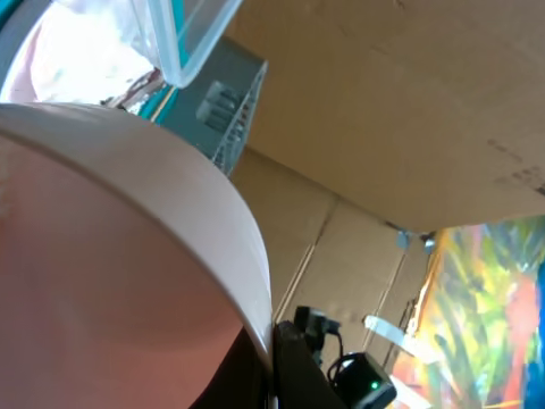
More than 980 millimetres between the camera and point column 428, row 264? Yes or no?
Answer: yes
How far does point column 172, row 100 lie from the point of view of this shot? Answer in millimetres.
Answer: Close to 476 millimetres.
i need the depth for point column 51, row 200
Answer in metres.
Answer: Depth: 0.127 metres.
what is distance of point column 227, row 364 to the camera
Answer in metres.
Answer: It's about 0.068 metres away.
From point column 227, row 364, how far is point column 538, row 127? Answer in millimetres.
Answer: 704 millimetres or so.
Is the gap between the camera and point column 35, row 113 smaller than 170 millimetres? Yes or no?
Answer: yes
